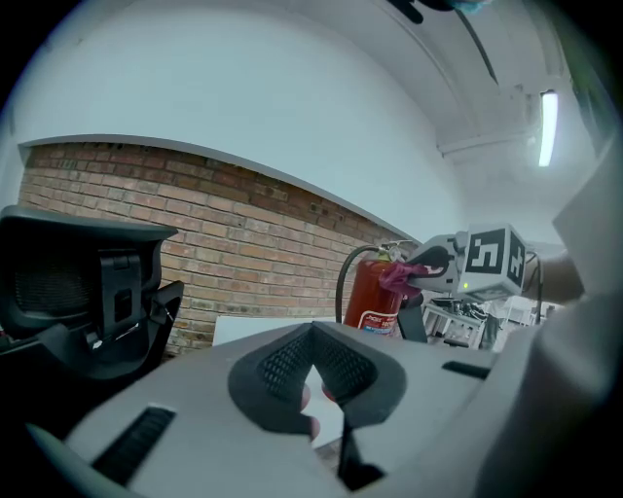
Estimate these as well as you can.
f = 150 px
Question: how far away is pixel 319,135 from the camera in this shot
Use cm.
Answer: 58.8 cm

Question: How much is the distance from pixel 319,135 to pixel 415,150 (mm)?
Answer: 1060 mm

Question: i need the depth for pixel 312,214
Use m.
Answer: 0.786 m

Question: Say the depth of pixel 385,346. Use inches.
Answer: 2.6 in

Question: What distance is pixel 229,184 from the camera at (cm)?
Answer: 58.1 cm

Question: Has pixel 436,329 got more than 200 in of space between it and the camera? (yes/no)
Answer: no

